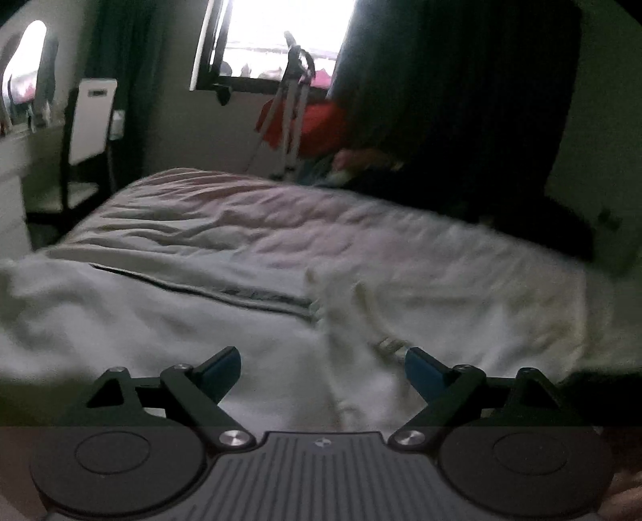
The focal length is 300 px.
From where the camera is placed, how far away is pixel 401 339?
0.277m

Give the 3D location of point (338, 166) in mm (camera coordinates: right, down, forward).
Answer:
(51, -558, 1385)

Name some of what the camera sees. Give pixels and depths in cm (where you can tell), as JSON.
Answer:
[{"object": "white-backed chair", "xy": [90, 120]}, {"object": "white fleece zip-up garment", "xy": [160, 320], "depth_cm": 21.9}, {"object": "wrinkled pinkish-grey bedsheet", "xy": [281, 217], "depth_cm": 52.0}, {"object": "white drying rack", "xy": [287, 127], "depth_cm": 102.2}, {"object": "bright window", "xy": [281, 36]}, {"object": "dark curtain", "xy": [461, 100], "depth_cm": 139.2}]

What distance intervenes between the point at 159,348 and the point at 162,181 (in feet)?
1.515

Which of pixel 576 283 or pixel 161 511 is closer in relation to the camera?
pixel 161 511

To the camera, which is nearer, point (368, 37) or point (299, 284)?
point (299, 284)

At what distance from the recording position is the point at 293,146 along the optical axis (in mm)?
1243

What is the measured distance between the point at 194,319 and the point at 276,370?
0.281 feet

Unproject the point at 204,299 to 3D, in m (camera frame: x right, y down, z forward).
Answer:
(-0.118, 0.018, 0.266)

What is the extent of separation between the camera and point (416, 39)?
119.8 cm

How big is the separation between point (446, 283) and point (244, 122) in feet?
4.966

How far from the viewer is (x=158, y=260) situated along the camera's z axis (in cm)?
28.9

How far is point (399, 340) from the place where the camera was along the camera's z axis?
0.274m

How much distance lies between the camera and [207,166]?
157.3 centimetres

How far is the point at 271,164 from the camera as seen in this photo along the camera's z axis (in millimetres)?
1601

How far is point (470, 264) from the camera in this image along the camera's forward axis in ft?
1.839

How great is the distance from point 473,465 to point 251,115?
178.3 centimetres

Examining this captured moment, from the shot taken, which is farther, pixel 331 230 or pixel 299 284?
pixel 331 230
